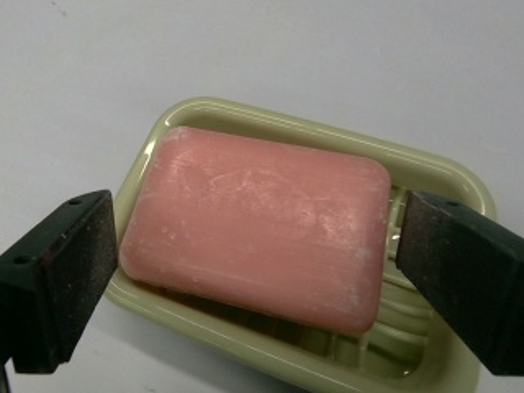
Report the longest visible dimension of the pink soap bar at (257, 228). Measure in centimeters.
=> around 7.5 centimetres
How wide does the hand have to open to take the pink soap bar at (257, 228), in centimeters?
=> around 5.1 centimetres
